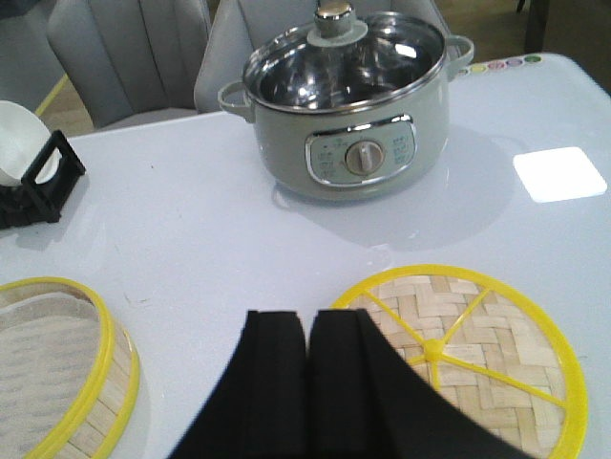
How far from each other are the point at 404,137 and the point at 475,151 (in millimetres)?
159

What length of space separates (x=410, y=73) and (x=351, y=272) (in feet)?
0.734

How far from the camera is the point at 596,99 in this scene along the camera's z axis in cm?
64.2

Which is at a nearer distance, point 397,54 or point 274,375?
point 274,375

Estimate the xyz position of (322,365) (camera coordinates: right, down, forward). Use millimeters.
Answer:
(4, 30, 95)

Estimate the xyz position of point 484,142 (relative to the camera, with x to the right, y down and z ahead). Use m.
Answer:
(0.238, -0.098, 0.617)

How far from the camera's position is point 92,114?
4.903 ft

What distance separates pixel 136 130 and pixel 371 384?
803mm

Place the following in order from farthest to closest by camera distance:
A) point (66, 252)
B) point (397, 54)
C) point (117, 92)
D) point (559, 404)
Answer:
point (117, 92), point (66, 252), point (397, 54), point (559, 404)

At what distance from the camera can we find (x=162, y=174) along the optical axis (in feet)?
2.296

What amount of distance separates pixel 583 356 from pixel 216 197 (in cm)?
45.0

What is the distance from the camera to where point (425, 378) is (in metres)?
0.364

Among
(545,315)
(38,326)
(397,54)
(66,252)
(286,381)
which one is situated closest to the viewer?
(286,381)

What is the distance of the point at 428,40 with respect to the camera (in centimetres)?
54.3

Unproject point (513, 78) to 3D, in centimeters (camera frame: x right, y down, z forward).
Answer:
(31.8, -21.0, 71.4)

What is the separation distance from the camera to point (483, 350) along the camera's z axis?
0.376m

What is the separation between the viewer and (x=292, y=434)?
0.077m

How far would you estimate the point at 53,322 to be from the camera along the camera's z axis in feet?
1.579

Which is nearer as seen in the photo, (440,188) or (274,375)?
(274,375)

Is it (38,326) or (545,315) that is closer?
(545,315)

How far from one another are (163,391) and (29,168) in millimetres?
368

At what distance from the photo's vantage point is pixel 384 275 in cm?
46.4

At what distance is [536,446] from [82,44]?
145.6 cm
